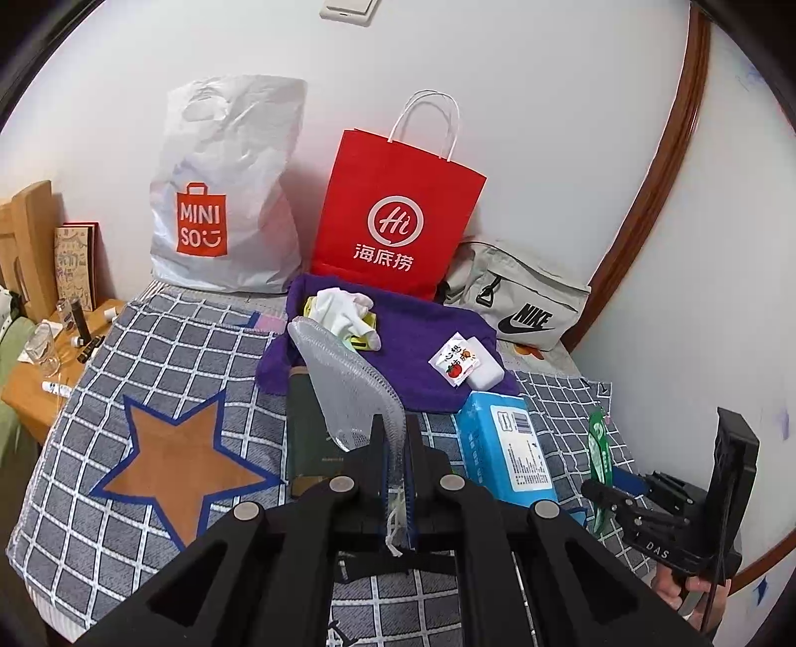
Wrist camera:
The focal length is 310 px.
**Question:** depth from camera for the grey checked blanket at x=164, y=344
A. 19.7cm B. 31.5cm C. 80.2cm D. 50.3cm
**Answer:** B

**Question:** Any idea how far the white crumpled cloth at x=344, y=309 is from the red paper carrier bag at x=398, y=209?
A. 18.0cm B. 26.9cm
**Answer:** A

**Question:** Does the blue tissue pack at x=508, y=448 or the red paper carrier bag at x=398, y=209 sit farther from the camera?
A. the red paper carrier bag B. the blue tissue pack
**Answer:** A

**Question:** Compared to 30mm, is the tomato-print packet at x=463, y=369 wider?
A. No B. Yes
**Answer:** B

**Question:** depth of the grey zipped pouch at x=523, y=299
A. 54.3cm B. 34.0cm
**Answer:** A

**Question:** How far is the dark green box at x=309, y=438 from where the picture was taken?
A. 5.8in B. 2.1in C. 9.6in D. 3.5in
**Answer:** C

